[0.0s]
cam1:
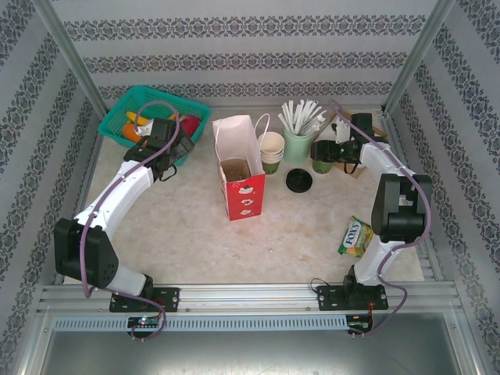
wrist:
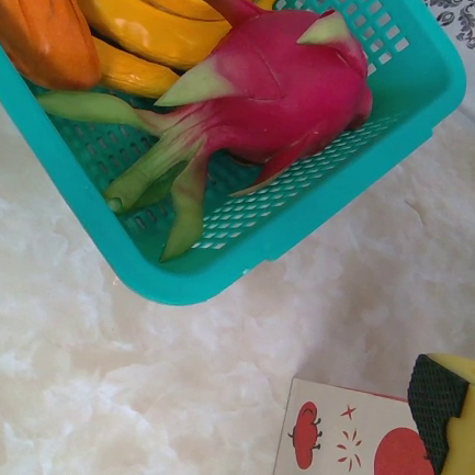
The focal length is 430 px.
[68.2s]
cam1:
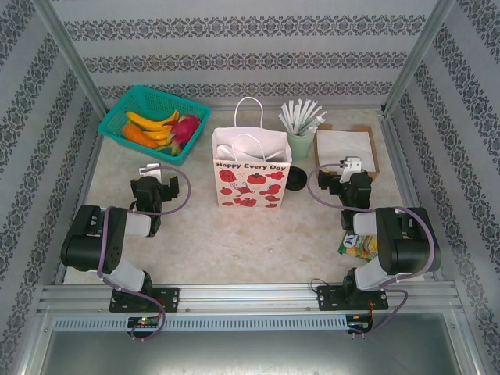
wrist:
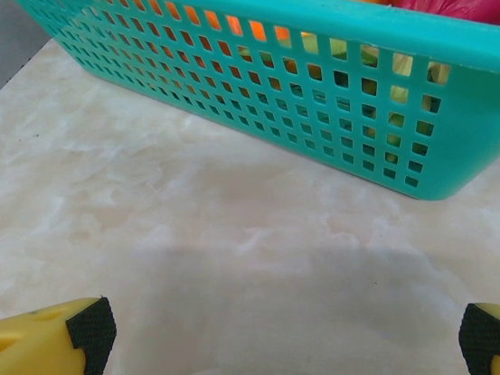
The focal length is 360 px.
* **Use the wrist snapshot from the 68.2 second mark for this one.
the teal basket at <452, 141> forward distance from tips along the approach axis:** 0.050 m
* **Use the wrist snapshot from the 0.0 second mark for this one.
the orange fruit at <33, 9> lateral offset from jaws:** Left: 0.086 m
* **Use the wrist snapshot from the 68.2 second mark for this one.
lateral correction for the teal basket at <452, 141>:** Right
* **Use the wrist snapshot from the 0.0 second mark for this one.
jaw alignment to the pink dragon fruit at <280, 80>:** Right: 0.045 m and up: 0.034 m
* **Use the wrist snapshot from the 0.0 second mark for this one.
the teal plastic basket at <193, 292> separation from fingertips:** 0.092 m
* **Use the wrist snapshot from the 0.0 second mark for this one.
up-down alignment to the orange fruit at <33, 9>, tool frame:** Up: 0.071 m
